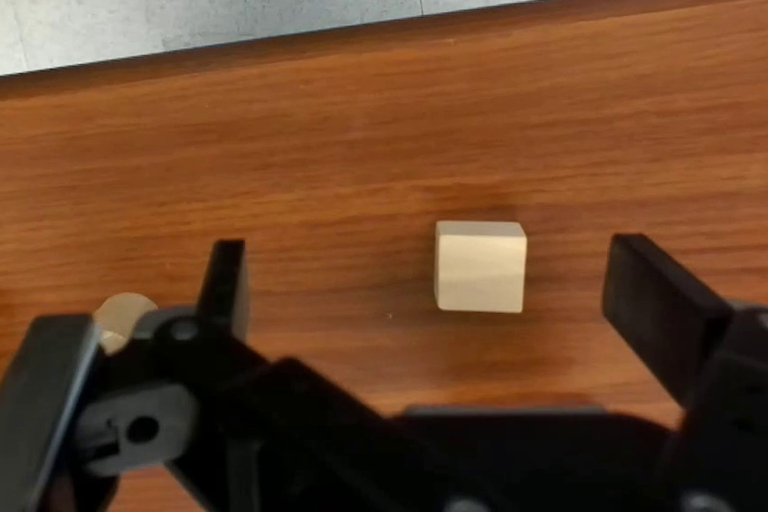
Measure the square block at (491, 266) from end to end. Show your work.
Real size ≈ 3.2 cm
Endpoints: (435, 265), (525, 267)
Size in the image = √((525 - 435)² + (267 - 265)²) = 90 px
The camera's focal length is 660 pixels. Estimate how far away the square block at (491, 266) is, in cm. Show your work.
Distance = focal length × real size / size in the image = 660 × 3.2 / 90 = 23.5 cm
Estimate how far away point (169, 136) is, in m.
0.251
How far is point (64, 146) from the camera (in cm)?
25.7
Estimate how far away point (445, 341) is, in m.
0.264
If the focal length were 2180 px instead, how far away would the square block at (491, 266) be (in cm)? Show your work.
Distance = focal length × real size / size in the image = 2180 × 3.2 / 90 = 77.5 cm
